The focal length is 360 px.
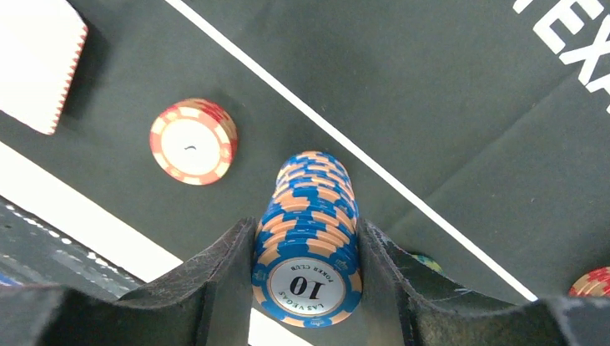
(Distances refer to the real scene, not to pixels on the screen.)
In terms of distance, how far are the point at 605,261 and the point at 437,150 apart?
0.404 ft

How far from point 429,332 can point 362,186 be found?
0.169m

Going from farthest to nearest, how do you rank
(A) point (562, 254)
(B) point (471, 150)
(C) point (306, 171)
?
(A) point (562, 254), (B) point (471, 150), (C) point (306, 171)

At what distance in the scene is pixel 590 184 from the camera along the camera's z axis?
184 mm

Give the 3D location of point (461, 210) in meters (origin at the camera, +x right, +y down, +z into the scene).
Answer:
(0.087, 0.021, 0.198)

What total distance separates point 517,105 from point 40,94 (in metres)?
0.229

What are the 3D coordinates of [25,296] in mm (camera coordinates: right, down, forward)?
(-26, 11, 33)

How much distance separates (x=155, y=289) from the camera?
0.075 metres

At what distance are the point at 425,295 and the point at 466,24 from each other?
0.440ft

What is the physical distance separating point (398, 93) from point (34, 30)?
16.8 centimetres

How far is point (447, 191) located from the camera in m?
0.195

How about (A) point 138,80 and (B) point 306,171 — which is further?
(A) point 138,80

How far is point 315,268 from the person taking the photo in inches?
3.60

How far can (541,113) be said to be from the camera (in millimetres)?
172

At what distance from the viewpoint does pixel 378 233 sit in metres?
0.120

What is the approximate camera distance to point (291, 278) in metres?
0.085

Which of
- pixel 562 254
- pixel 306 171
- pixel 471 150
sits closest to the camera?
pixel 306 171

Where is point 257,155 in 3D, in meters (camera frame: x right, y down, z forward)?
(-0.026, -0.010, 0.197)

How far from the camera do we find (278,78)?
17.8cm

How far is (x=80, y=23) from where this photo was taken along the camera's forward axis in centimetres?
16.0

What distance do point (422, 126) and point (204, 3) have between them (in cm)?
11.9

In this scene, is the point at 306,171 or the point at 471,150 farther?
the point at 471,150

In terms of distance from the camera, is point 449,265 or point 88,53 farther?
point 449,265
